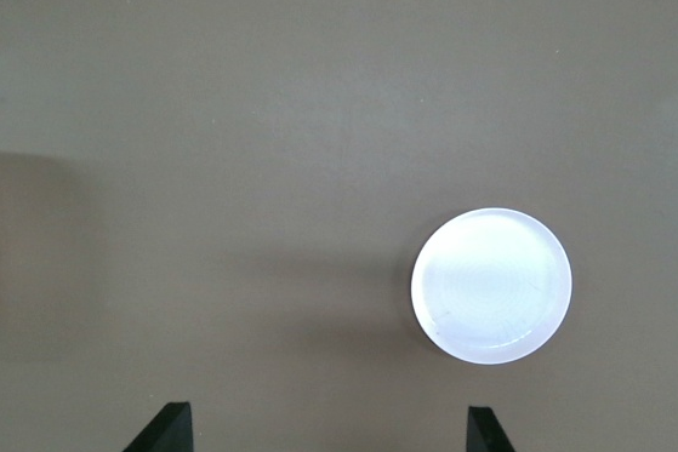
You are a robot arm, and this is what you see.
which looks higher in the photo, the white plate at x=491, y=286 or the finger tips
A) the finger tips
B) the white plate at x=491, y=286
B) the white plate at x=491, y=286
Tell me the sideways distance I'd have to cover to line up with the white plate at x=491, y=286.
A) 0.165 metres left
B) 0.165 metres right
B) 0.165 metres right
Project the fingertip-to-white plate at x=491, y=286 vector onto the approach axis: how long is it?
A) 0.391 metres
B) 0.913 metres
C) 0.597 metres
A) 0.391 metres
